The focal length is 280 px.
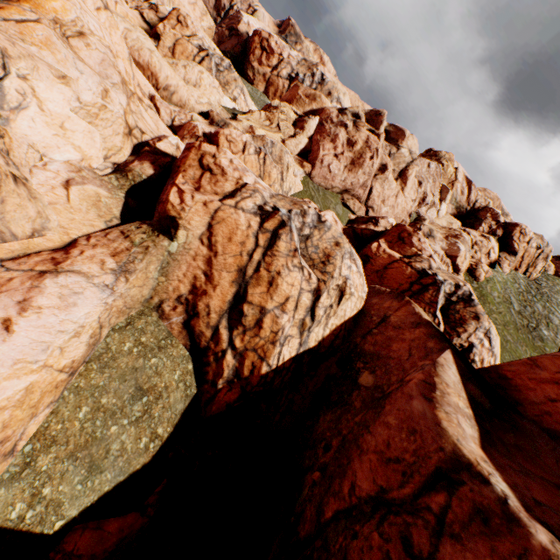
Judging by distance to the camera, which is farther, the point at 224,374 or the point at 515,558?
the point at 224,374

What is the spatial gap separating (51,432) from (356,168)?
24.9 meters

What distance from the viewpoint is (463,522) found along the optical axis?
676cm

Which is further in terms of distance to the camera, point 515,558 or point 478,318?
point 478,318

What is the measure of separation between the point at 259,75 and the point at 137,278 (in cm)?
7919

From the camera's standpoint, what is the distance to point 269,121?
78.6 ft

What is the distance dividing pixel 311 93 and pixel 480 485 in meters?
29.8

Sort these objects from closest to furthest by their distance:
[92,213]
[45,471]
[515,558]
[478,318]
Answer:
[515,558] → [45,471] → [92,213] → [478,318]

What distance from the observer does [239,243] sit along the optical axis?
1189 cm

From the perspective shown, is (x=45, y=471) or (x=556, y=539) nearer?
(x=556, y=539)

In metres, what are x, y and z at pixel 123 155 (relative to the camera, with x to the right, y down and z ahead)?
(-7.57, -6.04, 13.56)

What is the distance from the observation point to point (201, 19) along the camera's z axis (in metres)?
58.4

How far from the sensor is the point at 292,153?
78.1 feet

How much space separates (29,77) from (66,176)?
3295mm

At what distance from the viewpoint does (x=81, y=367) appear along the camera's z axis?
8.88 metres

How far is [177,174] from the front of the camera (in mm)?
12984

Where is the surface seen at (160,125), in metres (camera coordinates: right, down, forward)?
(-7.20, -9.31, 16.88)

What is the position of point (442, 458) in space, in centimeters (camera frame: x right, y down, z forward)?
(460, 505, 794)

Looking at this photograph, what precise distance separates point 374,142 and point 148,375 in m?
25.3

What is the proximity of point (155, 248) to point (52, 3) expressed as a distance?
11.2 metres

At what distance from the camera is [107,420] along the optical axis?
879cm

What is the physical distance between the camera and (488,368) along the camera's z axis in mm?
15031

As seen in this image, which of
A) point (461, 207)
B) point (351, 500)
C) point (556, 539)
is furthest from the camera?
point (461, 207)
